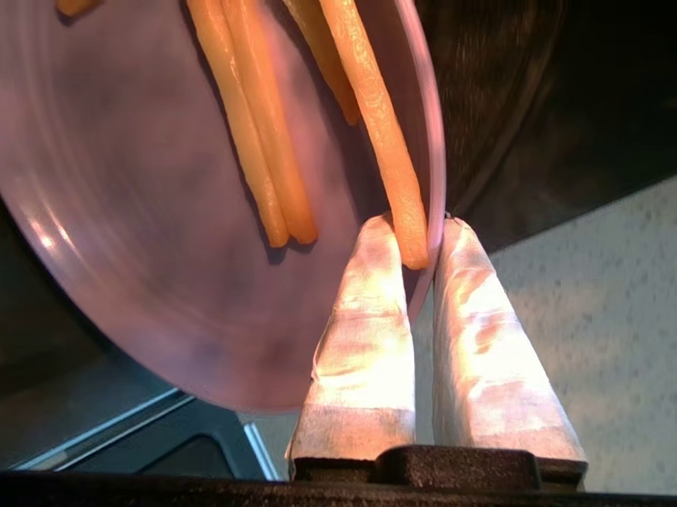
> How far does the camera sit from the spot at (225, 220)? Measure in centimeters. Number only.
19.0
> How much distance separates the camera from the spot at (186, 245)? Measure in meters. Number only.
0.198
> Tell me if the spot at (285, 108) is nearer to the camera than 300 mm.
yes
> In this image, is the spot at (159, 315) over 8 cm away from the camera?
yes
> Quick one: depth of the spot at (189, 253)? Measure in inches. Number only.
7.8
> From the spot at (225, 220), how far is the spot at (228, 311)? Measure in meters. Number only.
0.038
